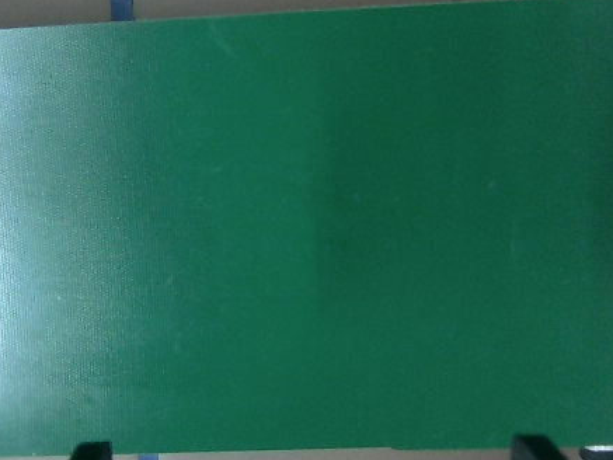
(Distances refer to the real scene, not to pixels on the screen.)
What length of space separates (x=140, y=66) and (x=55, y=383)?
11.5 centimetres

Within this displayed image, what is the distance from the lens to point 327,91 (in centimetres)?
21.5

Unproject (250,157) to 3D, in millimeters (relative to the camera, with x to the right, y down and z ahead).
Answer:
(-19, -24, 218)

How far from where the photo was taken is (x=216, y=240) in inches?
8.73

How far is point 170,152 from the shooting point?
0.712 feet

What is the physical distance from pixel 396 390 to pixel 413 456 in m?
0.098

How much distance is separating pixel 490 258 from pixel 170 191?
0.363 ft

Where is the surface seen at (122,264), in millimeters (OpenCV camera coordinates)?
(-64, 12, 222)

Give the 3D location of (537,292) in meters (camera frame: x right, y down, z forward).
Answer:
(0.078, 0.021, 0.225)

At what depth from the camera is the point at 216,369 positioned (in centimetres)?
22.6

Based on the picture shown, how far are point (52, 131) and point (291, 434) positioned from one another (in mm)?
133

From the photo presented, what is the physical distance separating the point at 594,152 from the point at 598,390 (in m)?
0.080

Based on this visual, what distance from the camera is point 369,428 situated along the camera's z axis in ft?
0.747

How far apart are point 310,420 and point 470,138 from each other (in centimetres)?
11.0

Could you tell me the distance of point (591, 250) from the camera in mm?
223

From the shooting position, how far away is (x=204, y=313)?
0.737ft

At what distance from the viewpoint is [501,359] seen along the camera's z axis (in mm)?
226

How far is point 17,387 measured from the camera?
0.226m
